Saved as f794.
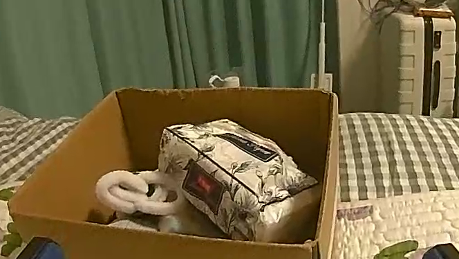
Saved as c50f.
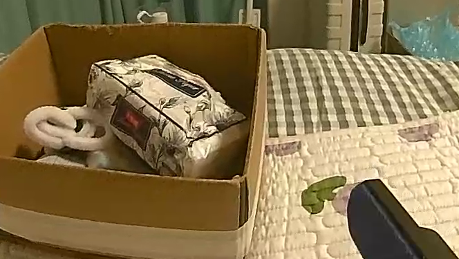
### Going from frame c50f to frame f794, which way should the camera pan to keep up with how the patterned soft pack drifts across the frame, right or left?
right

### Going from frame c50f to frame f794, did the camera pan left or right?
left

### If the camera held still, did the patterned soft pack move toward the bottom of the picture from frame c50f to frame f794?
yes

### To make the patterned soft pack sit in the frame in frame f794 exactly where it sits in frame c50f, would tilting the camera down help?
yes

